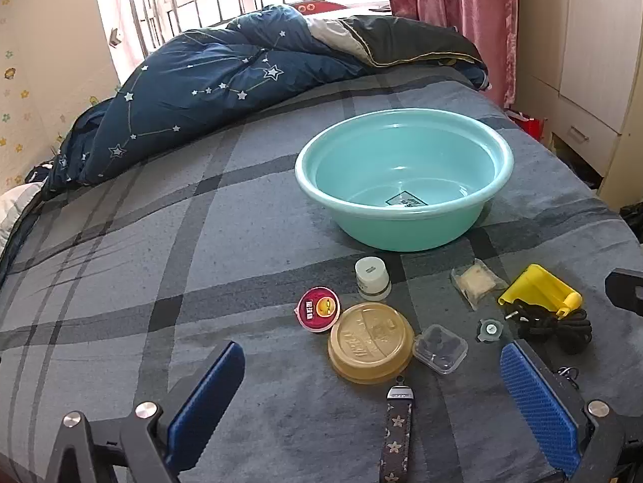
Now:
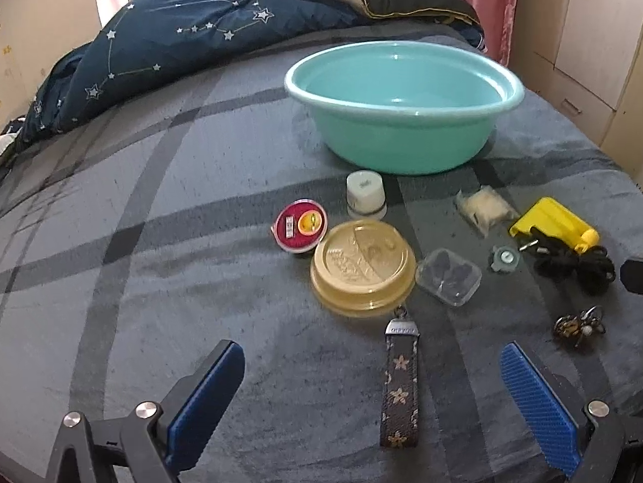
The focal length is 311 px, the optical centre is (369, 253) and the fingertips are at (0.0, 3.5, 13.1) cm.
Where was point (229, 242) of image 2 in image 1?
[260, 320]
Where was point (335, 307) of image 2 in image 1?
[348, 377]
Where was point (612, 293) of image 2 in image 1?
[590, 351]
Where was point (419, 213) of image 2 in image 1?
[418, 289]
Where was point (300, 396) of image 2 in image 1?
[321, 445]
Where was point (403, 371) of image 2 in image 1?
[399, 428]
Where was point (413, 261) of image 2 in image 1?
[410, 337]
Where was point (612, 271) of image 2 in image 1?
[589, 332]
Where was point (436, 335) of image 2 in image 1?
[427, 398]
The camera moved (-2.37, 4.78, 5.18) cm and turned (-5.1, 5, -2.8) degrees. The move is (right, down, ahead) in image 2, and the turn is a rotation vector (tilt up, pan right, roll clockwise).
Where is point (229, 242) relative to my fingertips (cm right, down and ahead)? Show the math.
Match in image 1: (260, 320)
Lens distortion: too large to triangulate
Depth by eye: about 27.8 cm
Right of the camera: about -13.5 cm
Down from the camera: about -1.1 cm
Offset = (right, down, depth) - fingertips = (-13.5, -1.1, 27.8) - (0.0, 3.5, 13.1) = (-13.5, -4.6, 14.7) cm
If I closed now, would that point be between the fingertips? no
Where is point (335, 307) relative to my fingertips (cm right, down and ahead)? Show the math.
Match in image 1: (348, 377)
Lens distortion: too large to triangulate
Depth by eye: about 21.8 cm
Right of the camera = (x - centre x) * depth / focal length = (335 - 369) * 21.8 / 311 = -2.4 cm
Down from the camera = (y - centre y) * depth / focal length = (307 - 253) * 21.8 / 311 = 3.8 cm
Offset = (right, down, depth) - fingertips = (-2.4, 3.8, 21.8) - (0.0, 3.5, 13.1) = (-2.4, 0.3, 8.7) cm
If I closed now, would that point be between the fingertips? no
